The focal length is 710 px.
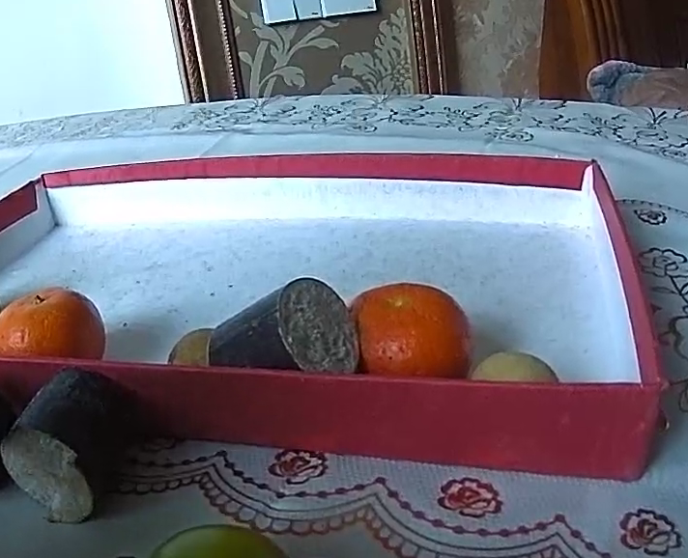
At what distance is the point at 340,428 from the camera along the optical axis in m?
0.205

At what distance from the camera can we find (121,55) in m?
0.962

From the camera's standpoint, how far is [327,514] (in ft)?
0.629

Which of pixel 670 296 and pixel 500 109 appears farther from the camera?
pixel 500 109

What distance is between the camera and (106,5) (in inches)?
36.51

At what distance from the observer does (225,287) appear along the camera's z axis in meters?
0.321

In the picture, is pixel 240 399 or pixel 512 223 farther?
pixel 512 223

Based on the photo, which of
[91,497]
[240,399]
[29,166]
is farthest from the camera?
[29,166]

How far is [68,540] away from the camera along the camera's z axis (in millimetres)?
186

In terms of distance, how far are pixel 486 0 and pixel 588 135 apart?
0.775 meters

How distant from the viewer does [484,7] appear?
1.185 m

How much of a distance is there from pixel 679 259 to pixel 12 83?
91.3cm

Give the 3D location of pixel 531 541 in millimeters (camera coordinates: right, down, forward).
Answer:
(52, 67, 177)

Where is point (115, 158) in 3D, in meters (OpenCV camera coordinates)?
(-0.181, -0.102, 0.560)

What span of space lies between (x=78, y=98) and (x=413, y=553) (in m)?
0.946

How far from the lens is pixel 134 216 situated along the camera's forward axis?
15.94 inches

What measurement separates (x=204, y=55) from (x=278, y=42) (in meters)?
0.114

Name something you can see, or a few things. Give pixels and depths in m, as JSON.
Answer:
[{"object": "red tray", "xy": [337, 415], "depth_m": 0.202}]
